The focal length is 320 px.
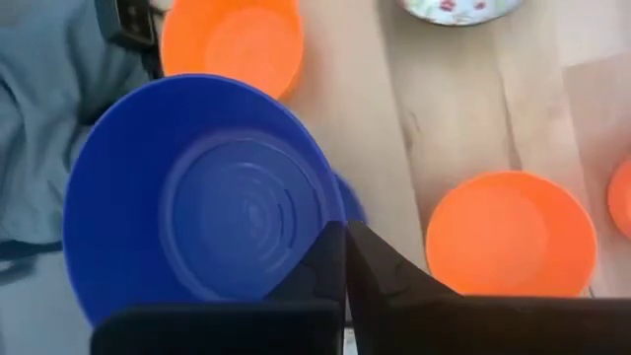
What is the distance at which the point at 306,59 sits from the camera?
0.926ft

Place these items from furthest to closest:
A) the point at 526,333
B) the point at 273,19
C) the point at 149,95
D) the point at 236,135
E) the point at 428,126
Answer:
the point at 428,126 > the point at 273,19 > the point at 236,135 > the point at 149,95 > the point at 526,333

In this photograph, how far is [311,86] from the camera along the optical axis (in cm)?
28.2

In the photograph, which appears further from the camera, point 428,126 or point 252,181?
point 428,126

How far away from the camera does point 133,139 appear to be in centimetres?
13.6

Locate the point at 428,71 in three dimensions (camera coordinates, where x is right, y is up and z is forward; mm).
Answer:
(109, 102, 302)

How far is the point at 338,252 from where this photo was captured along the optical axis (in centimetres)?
7.8

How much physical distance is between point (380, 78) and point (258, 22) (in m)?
0.11

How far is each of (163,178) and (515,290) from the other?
0.29 meters

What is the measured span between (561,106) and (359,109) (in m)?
0.18

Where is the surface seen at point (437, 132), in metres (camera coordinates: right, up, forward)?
(0.117, 0.044, 0.302)

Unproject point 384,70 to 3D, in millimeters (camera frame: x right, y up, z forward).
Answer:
(59, 92, 269)

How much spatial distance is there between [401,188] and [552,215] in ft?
0.41

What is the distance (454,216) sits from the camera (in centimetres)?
28.7

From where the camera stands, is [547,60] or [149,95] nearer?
[149,95]

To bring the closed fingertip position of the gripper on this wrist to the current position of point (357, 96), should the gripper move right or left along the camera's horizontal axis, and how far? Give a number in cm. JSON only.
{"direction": "right", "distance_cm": 2.7}

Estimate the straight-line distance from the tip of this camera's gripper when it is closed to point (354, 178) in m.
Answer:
0.17

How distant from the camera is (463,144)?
0.974 ft

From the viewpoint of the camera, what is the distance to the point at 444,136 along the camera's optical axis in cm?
30.0

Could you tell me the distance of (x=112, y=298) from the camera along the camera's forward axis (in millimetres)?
132

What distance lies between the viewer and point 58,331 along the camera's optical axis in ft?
1.41

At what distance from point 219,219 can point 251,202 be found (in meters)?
0.02

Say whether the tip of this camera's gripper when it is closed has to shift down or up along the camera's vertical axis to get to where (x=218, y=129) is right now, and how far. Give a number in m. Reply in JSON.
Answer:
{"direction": "up", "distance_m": 0.041}

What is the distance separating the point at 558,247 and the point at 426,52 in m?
0.20

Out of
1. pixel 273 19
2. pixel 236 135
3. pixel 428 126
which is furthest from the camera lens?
pixel 428 126

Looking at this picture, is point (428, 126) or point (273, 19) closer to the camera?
point (273, 19)

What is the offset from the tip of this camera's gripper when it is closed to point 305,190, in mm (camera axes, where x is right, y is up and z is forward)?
(-14, 13, 35)
